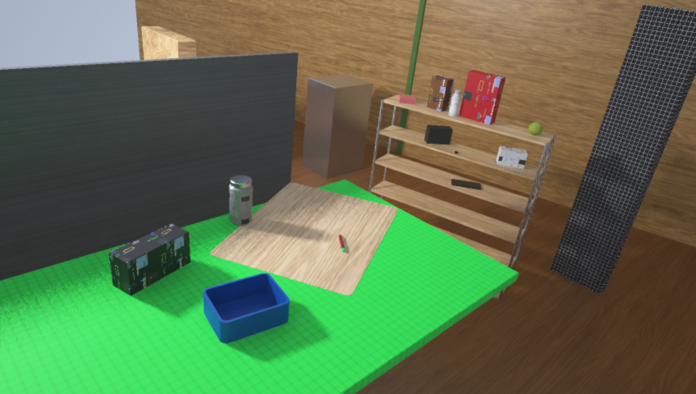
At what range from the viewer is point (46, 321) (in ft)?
3.197

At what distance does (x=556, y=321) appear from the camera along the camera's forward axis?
2.451 meters

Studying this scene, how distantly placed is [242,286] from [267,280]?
0.187 feet

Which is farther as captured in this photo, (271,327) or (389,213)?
(389,213)

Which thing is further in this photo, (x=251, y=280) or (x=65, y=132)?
(x=65, y=132)

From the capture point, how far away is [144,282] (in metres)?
1.088

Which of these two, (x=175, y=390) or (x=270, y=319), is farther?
(x=270, y=319)

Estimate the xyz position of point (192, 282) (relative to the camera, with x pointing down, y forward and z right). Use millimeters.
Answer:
(199, 1132, -361)

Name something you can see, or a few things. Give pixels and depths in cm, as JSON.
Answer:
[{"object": "jar", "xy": [240, 199], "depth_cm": 133.7}, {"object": "box", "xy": [149, 258], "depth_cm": 108.0}, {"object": "bin", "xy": [244, 303], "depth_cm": 108.2}]

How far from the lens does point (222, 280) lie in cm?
115.2

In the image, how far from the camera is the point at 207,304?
3.308 ft

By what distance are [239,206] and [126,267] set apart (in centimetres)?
37.5

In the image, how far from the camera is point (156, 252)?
109.1 centimetres

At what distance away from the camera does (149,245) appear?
1.096 metres

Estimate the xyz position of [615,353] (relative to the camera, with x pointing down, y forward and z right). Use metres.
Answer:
(0.733, 2.284, 1.252)

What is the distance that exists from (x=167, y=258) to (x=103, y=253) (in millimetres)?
196

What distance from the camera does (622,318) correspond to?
253.4 centimetres

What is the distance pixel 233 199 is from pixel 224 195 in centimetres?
48.7
